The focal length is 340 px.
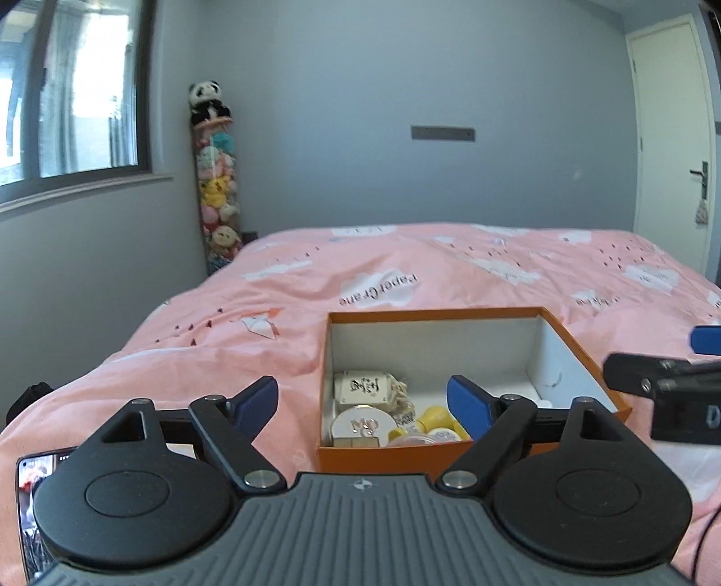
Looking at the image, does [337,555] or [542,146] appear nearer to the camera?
[337,555]

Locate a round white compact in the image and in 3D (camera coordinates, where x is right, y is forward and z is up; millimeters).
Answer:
(367, 424), at (6, 360, -138)

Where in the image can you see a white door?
(672, 144)

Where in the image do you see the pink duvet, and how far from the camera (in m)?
[451, 271], 0.717 m

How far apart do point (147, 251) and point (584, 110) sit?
3037mm

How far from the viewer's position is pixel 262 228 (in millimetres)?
2272

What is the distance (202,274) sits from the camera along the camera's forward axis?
2.142 m

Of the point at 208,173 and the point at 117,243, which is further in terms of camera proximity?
the point at 208,173

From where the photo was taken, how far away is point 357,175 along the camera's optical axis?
211.0 centimetres

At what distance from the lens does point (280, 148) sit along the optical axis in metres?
2.056

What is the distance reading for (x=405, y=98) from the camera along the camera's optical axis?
190.1 centimetres

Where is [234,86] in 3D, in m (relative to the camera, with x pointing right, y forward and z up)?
(-0.899, 1.881, 1.506)

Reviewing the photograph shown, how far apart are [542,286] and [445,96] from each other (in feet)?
5.649

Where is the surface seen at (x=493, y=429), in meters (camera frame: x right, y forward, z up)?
(0.034, 0.079, -0.034)

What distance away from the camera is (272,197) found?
2.185 m

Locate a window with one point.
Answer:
(68,99)

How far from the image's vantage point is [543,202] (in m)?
2.079

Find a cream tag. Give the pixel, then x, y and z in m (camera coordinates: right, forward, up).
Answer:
(362,386), at (0.000, 0.415, -0.108)

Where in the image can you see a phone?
(28,496)

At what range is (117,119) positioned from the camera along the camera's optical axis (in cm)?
133.7

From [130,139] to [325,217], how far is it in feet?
4.606

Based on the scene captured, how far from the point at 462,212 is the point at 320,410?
213.2 cm

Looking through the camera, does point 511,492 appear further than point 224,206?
No
